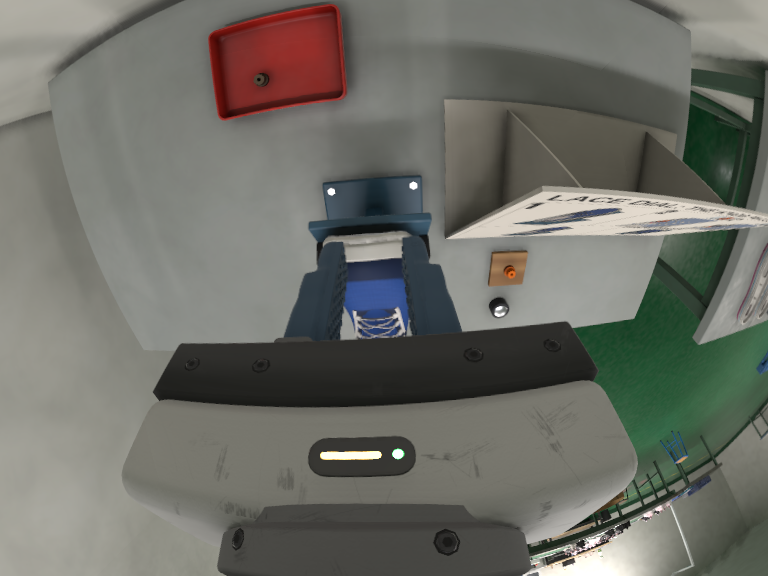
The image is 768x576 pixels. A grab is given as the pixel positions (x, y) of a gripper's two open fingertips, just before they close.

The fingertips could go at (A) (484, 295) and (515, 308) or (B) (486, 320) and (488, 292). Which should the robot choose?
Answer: A

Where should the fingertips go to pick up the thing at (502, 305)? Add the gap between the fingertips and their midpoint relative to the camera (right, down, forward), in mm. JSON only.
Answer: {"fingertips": [[484, 312], [511, 298]], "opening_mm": 52, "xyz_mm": [191, 29, 515]}

